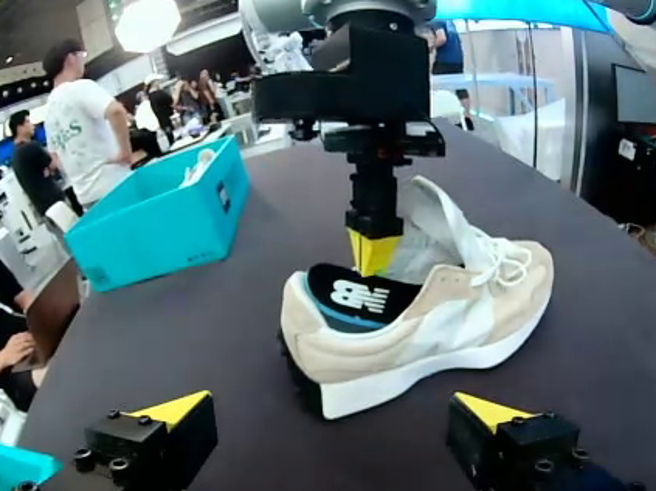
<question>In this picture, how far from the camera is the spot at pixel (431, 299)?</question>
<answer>approx. 22.0 cm</answer>
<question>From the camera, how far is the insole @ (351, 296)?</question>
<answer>approx. 24.4 cm</answer>
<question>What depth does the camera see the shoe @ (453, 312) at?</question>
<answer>approx. 22.8 cm</answer>
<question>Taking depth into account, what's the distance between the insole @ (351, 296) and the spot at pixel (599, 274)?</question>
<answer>approx. 34.0 cm</answer>
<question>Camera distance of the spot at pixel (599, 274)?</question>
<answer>approx. 31.6 cm</answer>
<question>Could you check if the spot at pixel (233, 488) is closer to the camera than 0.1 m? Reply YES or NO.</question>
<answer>NO</answer>
